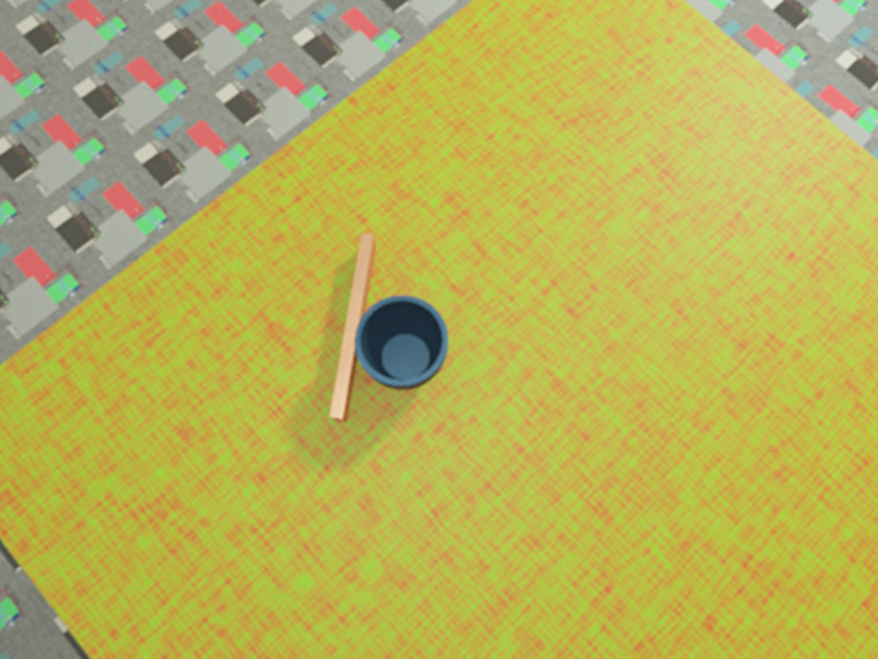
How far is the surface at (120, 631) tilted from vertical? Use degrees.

About 90 degrees

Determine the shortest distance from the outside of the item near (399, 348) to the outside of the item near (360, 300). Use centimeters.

About 0.7 cm

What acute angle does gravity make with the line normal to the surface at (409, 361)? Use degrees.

About 0 degrees

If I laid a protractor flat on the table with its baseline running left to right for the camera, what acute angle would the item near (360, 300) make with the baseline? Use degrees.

About 82 degrees

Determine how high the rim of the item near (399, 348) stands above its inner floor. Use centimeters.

About 5.3 cm

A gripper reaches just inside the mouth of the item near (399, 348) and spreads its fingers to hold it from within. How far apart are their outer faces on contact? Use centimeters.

About 6.5 cm

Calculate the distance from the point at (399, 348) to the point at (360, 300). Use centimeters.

About 5.4 cm

